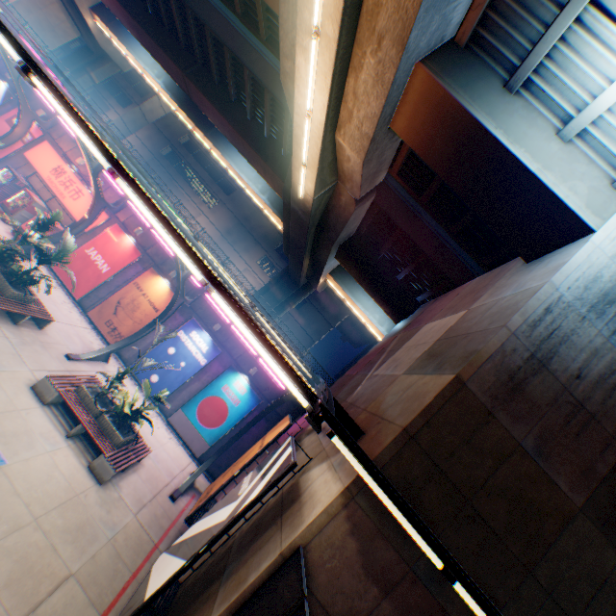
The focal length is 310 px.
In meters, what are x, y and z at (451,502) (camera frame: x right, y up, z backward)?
(2.61, -3.53, -5.59)

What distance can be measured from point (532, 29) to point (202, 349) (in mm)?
17381

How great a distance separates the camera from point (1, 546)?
6.19 metres

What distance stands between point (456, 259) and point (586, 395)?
1003cm

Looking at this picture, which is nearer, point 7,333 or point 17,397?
point 17,397

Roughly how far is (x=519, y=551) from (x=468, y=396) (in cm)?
275

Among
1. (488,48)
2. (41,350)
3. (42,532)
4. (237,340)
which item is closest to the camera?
(42,532)

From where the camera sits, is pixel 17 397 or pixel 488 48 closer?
pixel 488 48

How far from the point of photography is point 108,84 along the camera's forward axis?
147ft

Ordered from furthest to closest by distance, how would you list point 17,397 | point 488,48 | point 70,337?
point 70,337 > point 17,397 > point 488,48

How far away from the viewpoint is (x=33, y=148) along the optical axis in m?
19.0

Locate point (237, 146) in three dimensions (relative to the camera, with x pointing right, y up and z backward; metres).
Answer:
(-4.90, 11.16, -21.33)

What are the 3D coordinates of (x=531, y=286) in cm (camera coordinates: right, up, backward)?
(517, 50, -712)

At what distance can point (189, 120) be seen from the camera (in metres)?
26.2

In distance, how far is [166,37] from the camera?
68.4 ft

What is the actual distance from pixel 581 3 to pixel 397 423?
28.7 ft

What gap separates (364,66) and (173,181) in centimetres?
4079

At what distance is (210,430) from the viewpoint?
16469 mm

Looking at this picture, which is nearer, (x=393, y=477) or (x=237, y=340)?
(x=393, y=477)

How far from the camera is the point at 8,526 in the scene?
655 cm

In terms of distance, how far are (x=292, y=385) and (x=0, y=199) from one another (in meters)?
23.4

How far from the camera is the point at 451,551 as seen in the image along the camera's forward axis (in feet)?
17.8

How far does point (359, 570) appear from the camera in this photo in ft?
17.3
